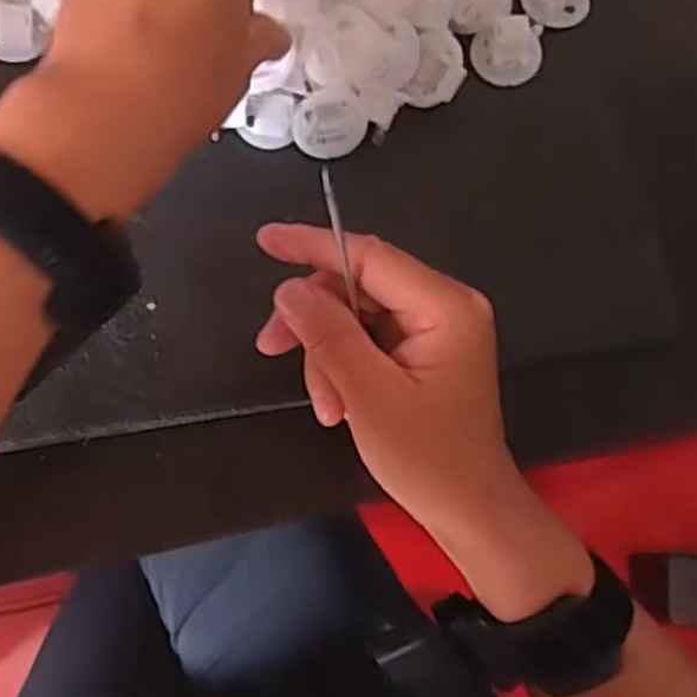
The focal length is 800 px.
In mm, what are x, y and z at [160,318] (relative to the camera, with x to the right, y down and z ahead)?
(-85, -13, 351)

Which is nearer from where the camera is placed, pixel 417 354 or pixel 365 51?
pixel 417 354

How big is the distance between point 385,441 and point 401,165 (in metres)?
0.151

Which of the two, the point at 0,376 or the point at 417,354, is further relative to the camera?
the point at 417,354

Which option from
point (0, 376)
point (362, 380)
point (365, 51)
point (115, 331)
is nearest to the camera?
point (0, 376)

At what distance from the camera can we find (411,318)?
31.0 cm

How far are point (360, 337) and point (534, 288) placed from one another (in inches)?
4.89

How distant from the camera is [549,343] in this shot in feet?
1.327

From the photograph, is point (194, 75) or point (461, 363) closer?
point (194, 75)

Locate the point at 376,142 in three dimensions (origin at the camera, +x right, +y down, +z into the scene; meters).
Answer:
(0.009, -0.096, 0.402)

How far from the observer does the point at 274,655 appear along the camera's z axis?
1.482 ft

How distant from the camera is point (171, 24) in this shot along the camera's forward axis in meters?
0.252

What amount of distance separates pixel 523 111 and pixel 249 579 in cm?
28.3

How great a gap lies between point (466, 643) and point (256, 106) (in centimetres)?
25.4

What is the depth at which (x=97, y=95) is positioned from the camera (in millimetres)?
229

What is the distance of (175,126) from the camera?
0.255 m

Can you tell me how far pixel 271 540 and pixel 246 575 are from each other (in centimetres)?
2.6

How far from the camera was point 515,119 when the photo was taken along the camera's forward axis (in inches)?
16.46

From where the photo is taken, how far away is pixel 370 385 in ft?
1.013

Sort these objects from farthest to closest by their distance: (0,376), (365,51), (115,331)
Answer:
(365,51), (115,331), (0,376)

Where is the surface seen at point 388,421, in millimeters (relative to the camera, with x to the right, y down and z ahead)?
(12, 28, 312)

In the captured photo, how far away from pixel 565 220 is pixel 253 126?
148 millimetres

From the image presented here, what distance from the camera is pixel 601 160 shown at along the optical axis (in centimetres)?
40.8
